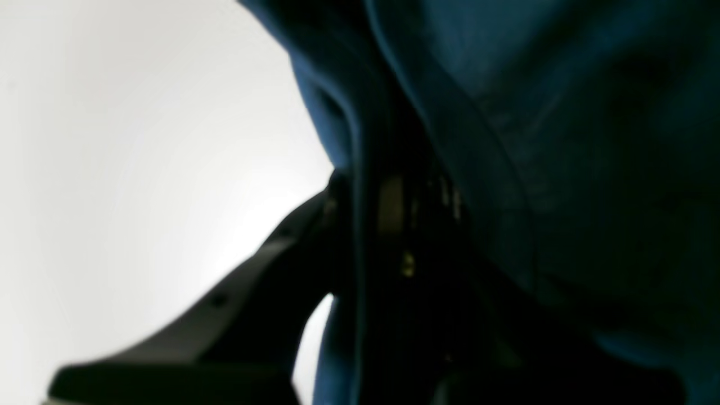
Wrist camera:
**At what distance from the camera does the point at <149, 27> appear (cm)? Round it. Answer in JSON.**
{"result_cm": 13}

**Let me know the depth of the point at <41, 171>. I need it in cm. Round it. Answer in JSON.**
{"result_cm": 17}

**How far away from the viewer does the point at <174, 288> sit (cm)? Round it. Answer in JSON.**
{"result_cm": 16}

**Give me the depth of the point at <52, 154>. I need it in cm. Round it. Answer in JSON.**
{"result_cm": 16}

**Could you tell me how far apart the point at <103, 148> and the point at <38, 47> really are (cm)? Round it. Answer in JSON.**
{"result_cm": 6}

**Camera-to-point at <108, 266> range (cm)? Round it. Answer in JSON.**
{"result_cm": 17}

